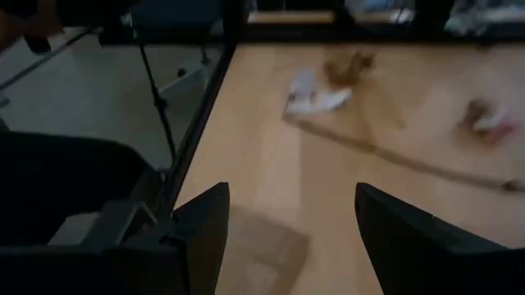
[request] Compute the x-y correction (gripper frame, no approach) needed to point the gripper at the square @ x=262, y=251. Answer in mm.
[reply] 13 mm to the left / 100 mm down
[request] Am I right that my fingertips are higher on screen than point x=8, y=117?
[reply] no
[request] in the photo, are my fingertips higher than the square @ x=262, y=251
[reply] yes
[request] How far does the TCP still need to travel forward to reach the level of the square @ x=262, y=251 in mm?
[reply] 79 mm
